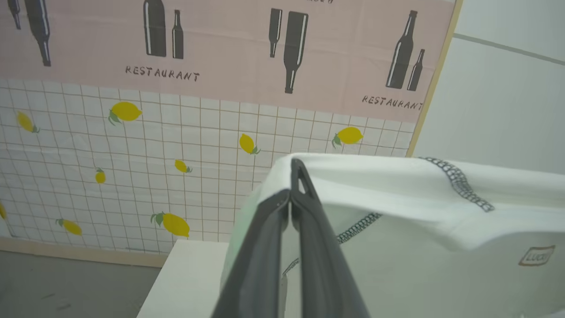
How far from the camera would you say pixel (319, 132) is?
Roughly 58.1 centimetres from the viewpoint.
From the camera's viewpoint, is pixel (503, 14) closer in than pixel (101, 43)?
No
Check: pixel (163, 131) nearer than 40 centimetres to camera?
No
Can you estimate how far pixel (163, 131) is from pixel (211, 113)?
I get 13.4 centimetres.
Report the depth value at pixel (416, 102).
I'd estimate 56.3 centimetres.
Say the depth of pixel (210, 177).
That's 61.6 centimetres.
